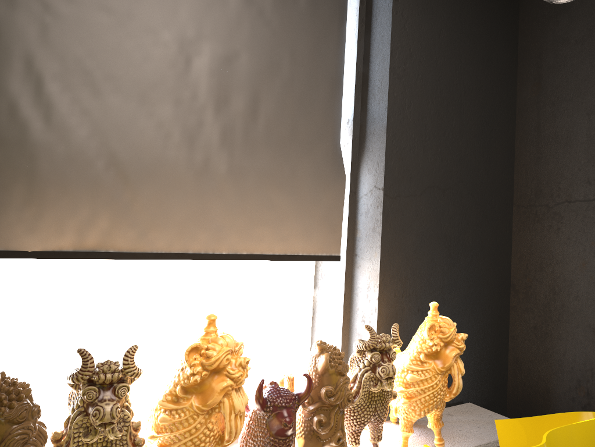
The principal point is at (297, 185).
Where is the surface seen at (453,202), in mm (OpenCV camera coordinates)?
(892, 92, 2938)

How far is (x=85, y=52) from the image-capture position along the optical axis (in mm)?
2058

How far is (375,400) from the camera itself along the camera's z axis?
6.81 ft

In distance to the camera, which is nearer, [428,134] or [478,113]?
[428,134]

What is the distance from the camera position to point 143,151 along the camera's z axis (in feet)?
7.15

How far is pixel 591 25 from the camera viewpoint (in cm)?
293

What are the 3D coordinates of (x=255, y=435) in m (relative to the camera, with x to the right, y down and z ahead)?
(-0.14, 0.85, 1.75)

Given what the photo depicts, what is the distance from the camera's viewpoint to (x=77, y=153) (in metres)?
2.02

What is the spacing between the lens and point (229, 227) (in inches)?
94.4

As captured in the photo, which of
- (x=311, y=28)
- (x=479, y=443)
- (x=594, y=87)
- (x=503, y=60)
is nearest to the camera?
(x=479, y=443)

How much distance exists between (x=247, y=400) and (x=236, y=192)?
1.01 m

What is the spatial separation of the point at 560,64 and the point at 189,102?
7.29 feet

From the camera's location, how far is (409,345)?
2.26 metres

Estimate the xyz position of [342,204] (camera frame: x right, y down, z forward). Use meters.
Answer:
(0.24, 0.10, 2.76)

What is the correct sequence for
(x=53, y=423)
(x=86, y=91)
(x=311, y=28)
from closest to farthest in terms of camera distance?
1. (x=86, y=91)
2. (x=53, y=423)
3. (x=311, y=28)

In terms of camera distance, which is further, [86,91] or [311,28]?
[311,28]

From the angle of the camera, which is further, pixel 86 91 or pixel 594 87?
pixel 594 87

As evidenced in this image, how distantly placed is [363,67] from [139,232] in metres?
1.51

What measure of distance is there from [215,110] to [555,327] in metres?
2.27

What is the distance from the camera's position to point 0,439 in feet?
4.26

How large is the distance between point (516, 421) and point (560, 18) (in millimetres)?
2316

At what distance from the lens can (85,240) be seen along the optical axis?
2.05m

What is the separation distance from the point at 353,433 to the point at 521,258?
1691mm
